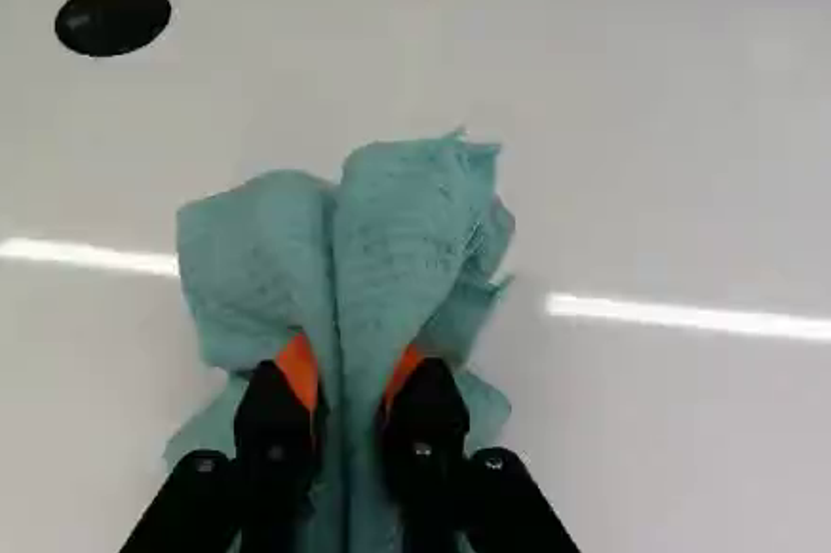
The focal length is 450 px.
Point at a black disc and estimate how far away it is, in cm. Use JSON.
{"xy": [111, 19], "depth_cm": 34.9}
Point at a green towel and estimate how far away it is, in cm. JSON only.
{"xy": [373, 263], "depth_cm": 15.5}
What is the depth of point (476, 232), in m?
0.175
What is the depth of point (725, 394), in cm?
23.3
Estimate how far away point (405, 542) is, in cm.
10.3
